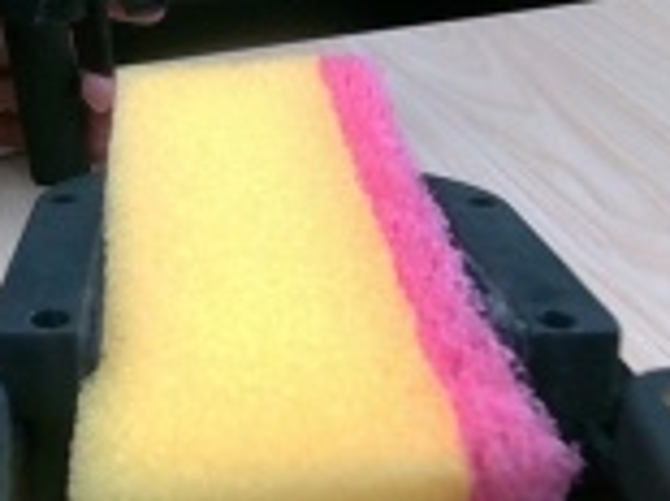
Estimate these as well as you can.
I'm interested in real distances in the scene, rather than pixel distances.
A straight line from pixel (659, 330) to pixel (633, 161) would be 9.9 cm long.
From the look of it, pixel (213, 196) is 8.0 cm from the camera.
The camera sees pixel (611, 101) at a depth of 39.2 cm.
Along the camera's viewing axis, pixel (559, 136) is 36.9 cm out.
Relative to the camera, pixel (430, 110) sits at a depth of 39.3 cm.
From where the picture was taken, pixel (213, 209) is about 7.8 cm away.
